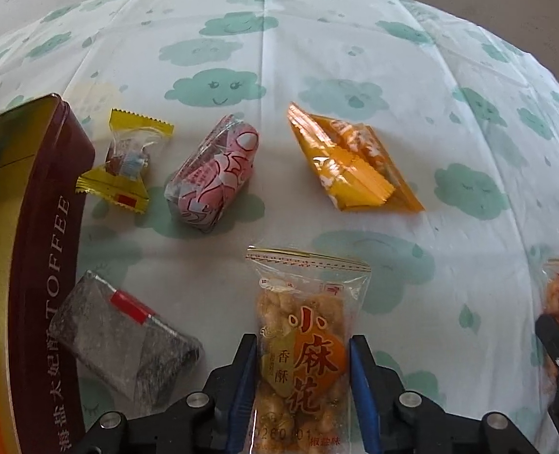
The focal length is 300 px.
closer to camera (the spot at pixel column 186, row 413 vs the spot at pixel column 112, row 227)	spot at pixel column 186, row 413
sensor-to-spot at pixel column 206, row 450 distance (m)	0.057
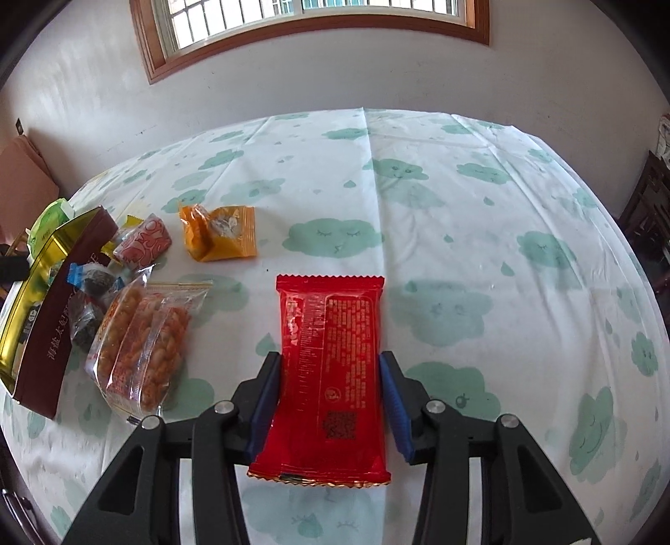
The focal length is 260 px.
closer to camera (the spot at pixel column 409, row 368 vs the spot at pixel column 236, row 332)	spot at pixel column 409, row 368
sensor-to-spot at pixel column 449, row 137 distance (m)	0.294
